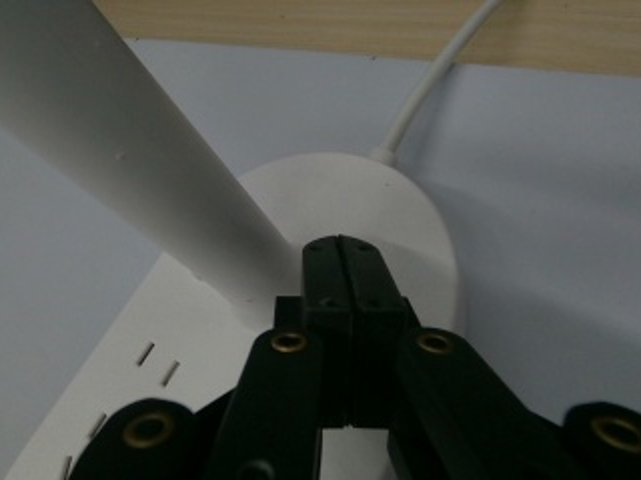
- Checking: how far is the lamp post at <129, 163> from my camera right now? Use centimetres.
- about 6.8 centimetres
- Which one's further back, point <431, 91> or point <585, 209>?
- point <431, 91>
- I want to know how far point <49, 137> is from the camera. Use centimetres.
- about 6.0 centimetres
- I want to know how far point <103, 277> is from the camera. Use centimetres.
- about 20.0 centimetres
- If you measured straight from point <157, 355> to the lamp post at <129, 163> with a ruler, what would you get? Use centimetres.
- about 8.0 centimetres
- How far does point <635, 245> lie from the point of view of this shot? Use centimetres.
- about 12.8 centimetres
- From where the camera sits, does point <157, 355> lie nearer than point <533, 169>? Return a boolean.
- true
